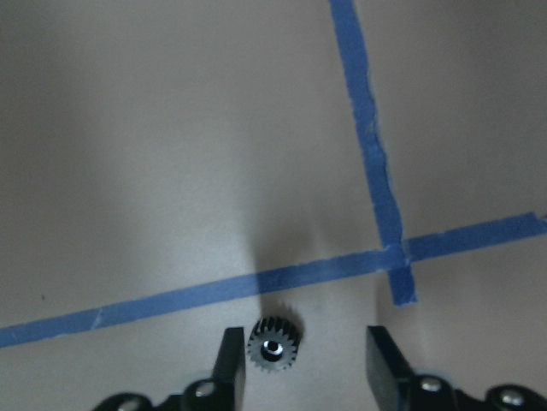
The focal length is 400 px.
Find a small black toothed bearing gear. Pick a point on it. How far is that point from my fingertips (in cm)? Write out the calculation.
Where the fingertips would meet: at (304, 348), depth ≈ 16.0 cm
Small black toothed bearing gear: at (274, 340), depth ≈ 16.8 cm
Ahead = object depth - fingertip depth = 16.8 - 16.0 = 0.8 cm
Right of the fingertips ≈ -1.2 cm
Down from the fingertips ≈ -0.1 cm
Straight-line distance = sqrt(ahead^2 + right^2 + down^2) = sqrt(0.8^2 + (-1.2)^2 + (-0.1)^2) = 1.4 cm
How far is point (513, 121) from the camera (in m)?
0.15
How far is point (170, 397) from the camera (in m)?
0.18
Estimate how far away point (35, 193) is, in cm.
18.2
